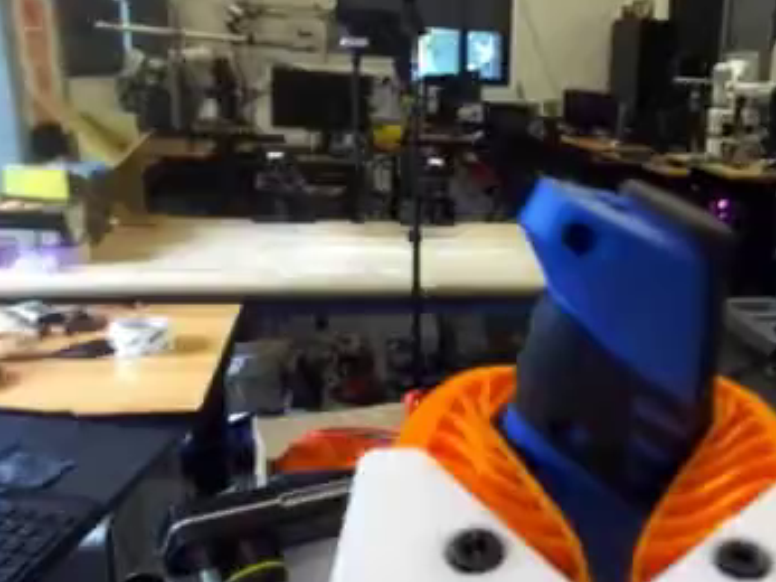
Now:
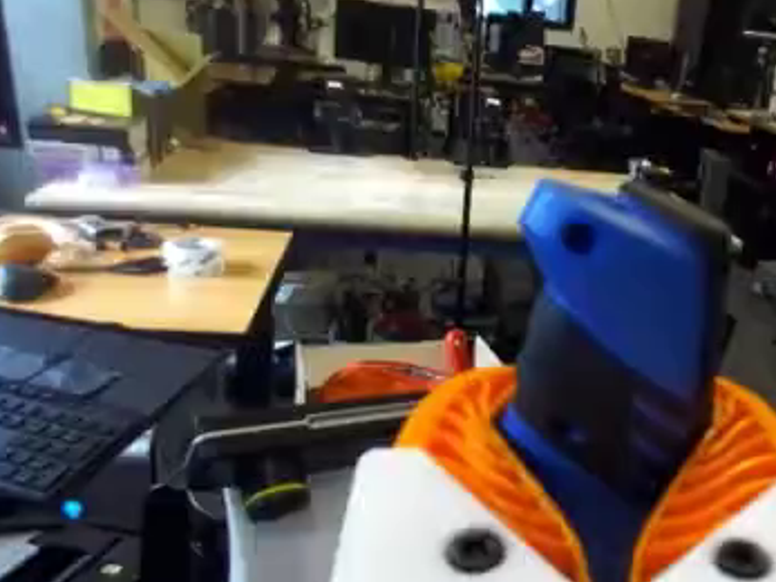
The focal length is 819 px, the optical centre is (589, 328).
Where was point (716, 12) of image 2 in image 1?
[647, 61]
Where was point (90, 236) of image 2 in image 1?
[31, 322]
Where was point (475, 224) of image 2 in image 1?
[426, 283]
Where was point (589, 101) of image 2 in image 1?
[530, 154]
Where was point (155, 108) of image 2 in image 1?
[92, 189]
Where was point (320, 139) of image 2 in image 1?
[264, 209]
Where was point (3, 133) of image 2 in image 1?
out of view
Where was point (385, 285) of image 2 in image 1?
[339, 349]
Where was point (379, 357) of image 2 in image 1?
[338, 423]
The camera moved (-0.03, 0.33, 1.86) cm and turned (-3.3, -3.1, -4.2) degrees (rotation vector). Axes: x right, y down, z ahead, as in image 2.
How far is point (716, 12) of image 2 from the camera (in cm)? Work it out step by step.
Same point in image 1: (647, 61)
Lens distortion: small
Corrected for the turn = (647, 61) rotated by (3.3, 3.1, 4.2) degrees = (715, 13)
Shift in x = 715 - 716 = -1 px, too small to triangulate
Estimated depth: about 549.5 cm
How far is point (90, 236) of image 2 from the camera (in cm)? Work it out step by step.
Same point in image 1: (31, 322)
Lens distortion: small
Corrected for the turn = (31, 322) rotated by (3.3, 3.1, 4.2) degrees = (95, 238)
Shift in x = 95 - 90 = 5 px, too small to triangulate
Estimated depth: about 171.4 cm
